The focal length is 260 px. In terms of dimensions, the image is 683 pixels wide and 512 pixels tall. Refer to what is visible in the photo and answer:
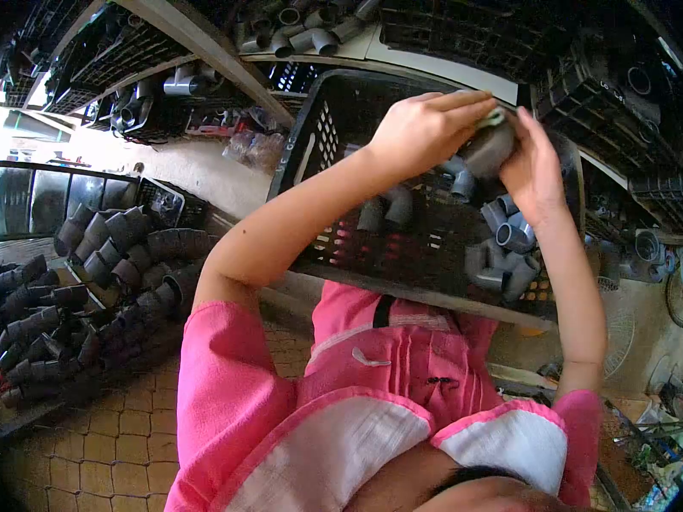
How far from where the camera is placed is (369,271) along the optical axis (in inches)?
18.45

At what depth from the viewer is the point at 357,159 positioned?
261mm

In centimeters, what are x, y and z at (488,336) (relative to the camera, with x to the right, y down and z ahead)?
(29.2, 16.0, 44.7)

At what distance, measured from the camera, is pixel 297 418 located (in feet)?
0.492

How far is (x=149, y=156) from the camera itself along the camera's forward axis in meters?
1.345

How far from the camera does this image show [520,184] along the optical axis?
0.801 ft

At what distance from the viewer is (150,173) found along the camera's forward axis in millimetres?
1377

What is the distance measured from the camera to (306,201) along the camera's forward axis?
10.24 inches

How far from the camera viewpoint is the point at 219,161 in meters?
1.224

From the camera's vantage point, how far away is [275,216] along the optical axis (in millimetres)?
257
